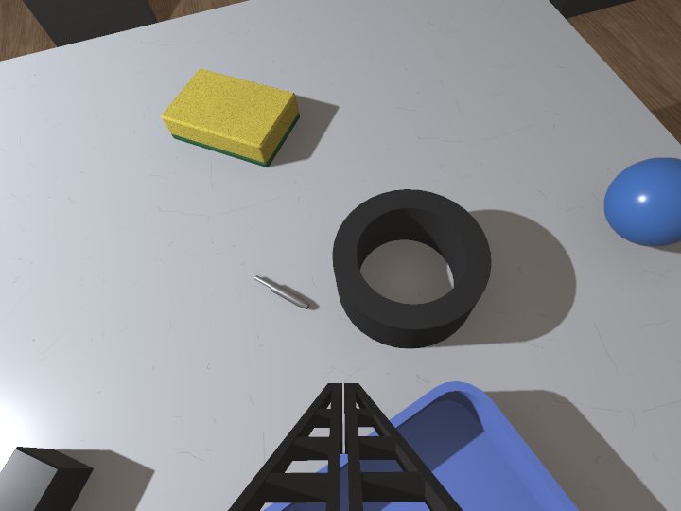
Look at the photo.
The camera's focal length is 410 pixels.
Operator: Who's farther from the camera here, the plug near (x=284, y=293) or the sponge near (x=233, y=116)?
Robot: The sponge
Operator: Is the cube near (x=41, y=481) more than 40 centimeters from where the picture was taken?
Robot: No
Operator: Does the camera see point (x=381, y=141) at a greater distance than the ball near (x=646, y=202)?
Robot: Yes
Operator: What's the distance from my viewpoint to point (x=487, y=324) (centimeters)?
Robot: About 31.3 centimeters
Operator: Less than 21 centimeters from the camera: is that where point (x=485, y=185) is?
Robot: No
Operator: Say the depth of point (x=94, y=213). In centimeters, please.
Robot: About 38.6 centimeters
